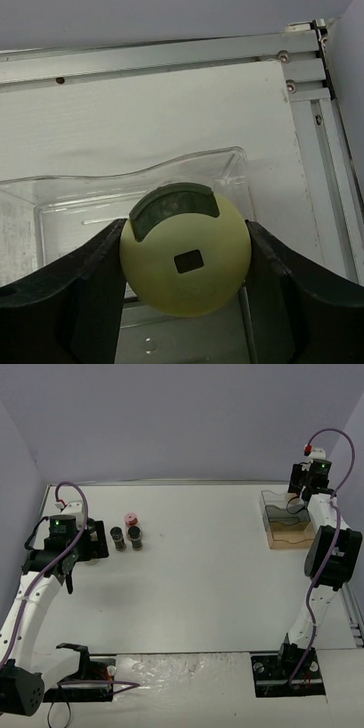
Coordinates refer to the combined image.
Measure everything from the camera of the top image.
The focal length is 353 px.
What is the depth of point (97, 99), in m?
0.290
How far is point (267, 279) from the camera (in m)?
0.091
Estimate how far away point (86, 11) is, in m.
0.281
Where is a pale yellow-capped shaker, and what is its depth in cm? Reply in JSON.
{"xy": [186, 249], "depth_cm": 12.0}
